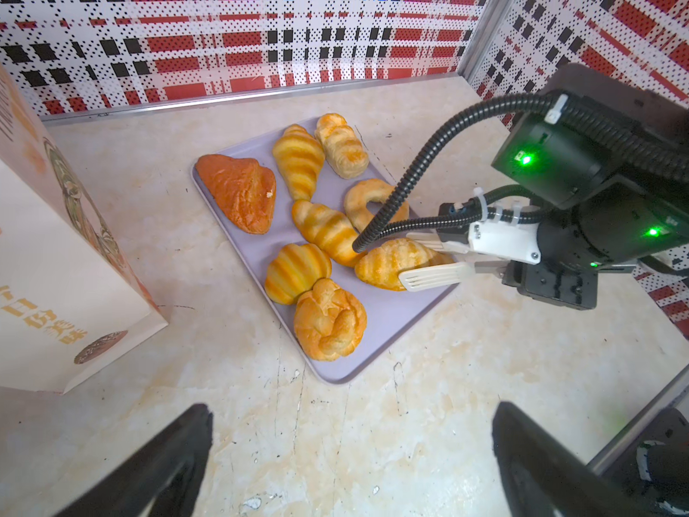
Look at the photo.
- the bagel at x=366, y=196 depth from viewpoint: 45.5 centimeters
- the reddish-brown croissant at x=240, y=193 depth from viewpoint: 39.8 centimeters
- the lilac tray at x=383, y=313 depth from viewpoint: 40.0 centimeters
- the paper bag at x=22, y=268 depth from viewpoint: 18.3 centimeters
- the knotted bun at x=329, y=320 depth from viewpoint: 33.5 centimeters
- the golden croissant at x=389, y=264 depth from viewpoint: 37.0 centimeters
